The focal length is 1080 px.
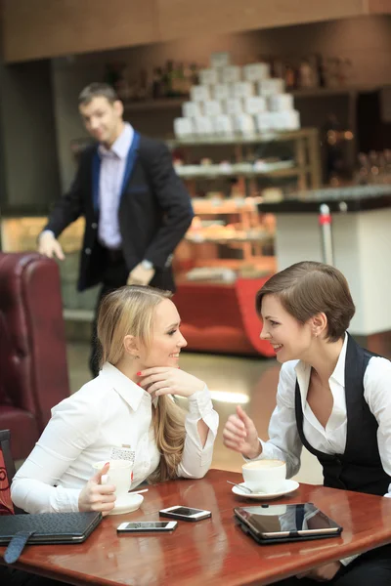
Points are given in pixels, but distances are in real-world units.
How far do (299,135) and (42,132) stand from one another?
13.1 ft

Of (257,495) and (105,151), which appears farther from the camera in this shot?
(105,151)

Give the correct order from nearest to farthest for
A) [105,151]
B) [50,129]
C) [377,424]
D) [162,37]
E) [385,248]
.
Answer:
[377,424]
[105,151]
[385,248]
[162,37]
[50,129]

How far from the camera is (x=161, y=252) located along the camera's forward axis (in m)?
5.39

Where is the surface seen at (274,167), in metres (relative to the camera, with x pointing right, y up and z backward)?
(0.61, 0.98, -8.37)

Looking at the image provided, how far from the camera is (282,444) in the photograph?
2.91 meters

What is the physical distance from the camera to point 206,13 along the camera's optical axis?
922 centimetres

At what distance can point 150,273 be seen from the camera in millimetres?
5301

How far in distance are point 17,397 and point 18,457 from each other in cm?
31

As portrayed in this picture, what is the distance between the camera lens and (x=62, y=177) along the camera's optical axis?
39.2 ft

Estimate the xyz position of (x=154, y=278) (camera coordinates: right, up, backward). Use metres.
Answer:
(-0.21, 0.07, -5.46)

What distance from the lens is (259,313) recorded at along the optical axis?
9.07ft

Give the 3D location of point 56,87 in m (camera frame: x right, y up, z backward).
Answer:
(-1.53, 2.26, -11.80)

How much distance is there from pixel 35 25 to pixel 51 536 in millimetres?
9218

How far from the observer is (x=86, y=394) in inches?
107

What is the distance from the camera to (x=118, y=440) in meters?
2.73

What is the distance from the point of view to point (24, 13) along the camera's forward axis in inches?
427

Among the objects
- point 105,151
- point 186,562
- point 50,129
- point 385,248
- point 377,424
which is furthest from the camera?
point 50,129

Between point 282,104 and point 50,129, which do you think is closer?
point 282,104

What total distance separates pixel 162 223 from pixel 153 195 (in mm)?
155

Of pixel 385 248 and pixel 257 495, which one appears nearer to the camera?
pixel 257 495

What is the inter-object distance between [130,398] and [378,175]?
21.6 feet

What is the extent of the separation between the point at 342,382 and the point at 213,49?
30.8 ft
